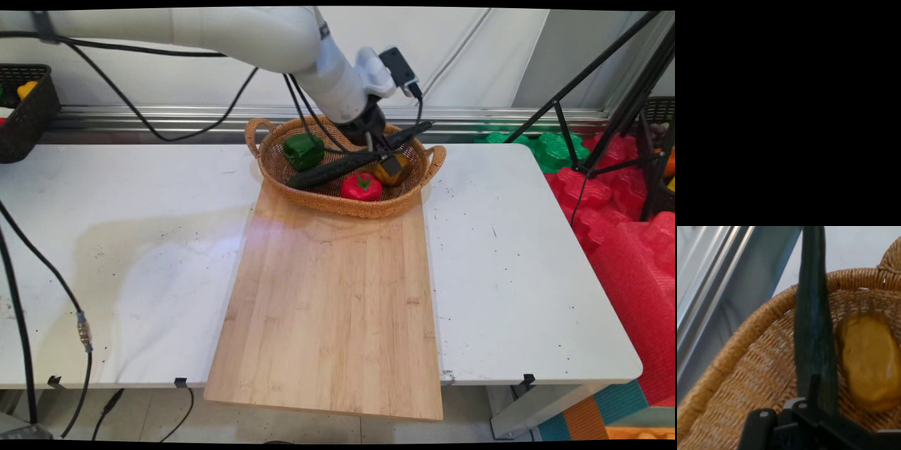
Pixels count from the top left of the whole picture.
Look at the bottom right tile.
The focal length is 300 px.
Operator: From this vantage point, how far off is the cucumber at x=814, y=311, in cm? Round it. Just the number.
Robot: 24
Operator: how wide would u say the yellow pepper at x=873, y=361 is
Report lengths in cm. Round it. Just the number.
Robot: 5
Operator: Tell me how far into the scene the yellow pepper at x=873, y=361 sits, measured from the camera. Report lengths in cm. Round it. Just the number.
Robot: 25
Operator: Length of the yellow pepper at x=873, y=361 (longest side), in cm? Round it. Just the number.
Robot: 9
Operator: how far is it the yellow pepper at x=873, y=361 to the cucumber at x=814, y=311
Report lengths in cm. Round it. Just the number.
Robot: 7
